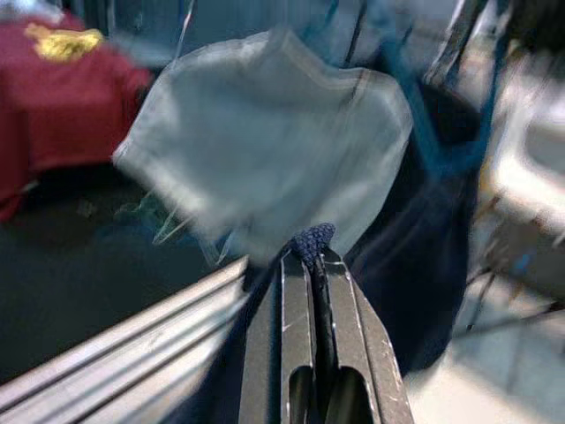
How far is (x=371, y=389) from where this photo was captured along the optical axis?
6.2 cm

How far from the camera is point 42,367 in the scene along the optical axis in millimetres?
851

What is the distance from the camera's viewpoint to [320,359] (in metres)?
0.072

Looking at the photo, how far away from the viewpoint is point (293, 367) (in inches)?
2.54

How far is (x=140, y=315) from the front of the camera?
98.3 centimetres

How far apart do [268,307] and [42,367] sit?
1036mm

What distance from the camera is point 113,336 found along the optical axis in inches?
36.54

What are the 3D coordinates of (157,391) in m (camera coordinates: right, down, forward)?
(-0.316, 0.444, 0.859)

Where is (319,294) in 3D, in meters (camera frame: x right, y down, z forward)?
(0.007, 0.019, 0.081)

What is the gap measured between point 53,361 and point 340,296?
1.040 m

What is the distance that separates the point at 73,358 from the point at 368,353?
1034mm

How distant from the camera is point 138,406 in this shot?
829 mm

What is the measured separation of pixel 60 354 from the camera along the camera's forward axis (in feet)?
2.883

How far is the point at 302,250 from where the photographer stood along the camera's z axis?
0.096m

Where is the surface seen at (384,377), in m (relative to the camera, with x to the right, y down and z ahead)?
(0.017, 0.031, 0.064)

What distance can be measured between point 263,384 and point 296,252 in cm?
3.8
